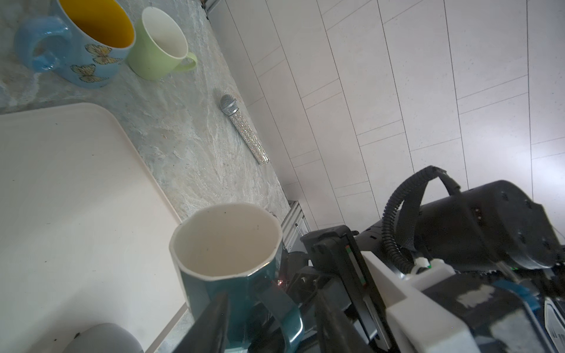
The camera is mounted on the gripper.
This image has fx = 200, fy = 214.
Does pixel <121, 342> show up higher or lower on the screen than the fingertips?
Lower
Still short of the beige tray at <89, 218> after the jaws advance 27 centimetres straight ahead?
No
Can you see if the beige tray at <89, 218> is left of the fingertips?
Yes
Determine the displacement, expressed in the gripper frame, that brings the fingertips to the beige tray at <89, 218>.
Left: 28.1 centimetres, down: 8.9 centimetres, forward: 18.4 centimetres
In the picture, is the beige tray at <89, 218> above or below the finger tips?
Above
